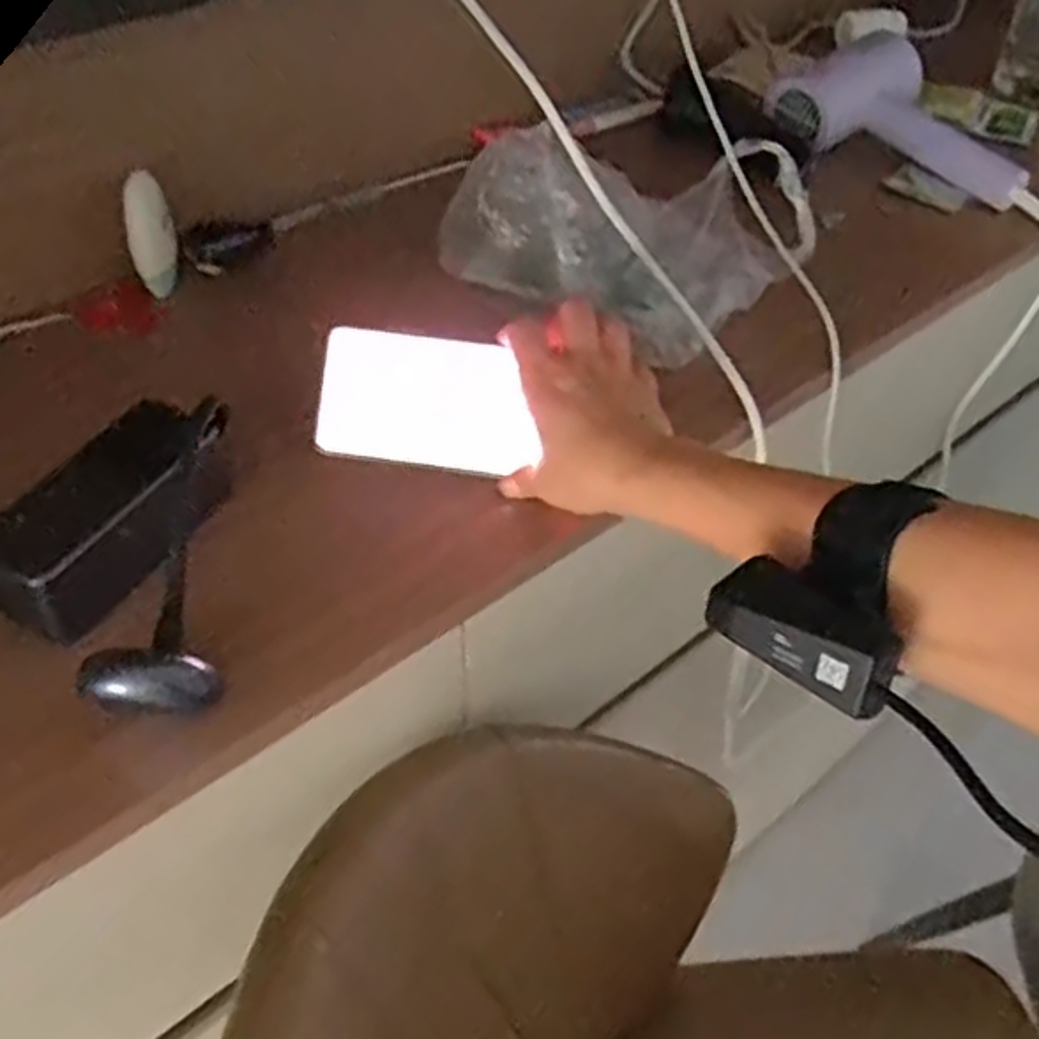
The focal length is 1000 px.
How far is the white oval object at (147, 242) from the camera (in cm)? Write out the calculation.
Edge pixels: (141, 169), (160, 300)
Physical size ≈ 9.1 cm
Apparent size = √((160 - 141)² + (300 - 169)²) = 132 px
Depth = focal length × physical size / apparent size = 1000 × 9.1 / 132 = 68.9 cm
